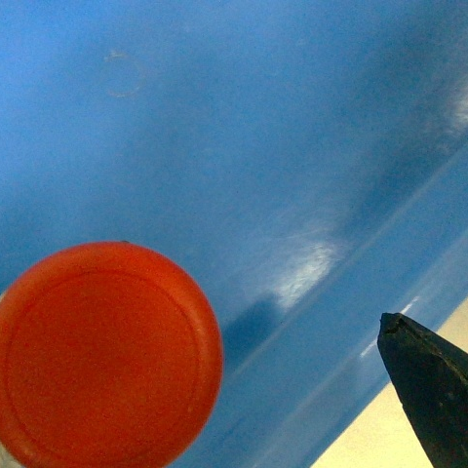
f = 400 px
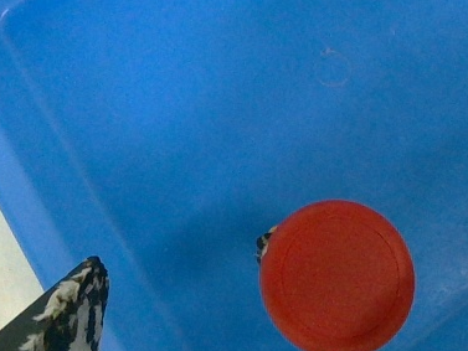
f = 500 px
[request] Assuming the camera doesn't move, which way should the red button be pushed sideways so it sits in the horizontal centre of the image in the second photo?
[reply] Left.
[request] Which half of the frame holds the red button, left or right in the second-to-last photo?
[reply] Left.
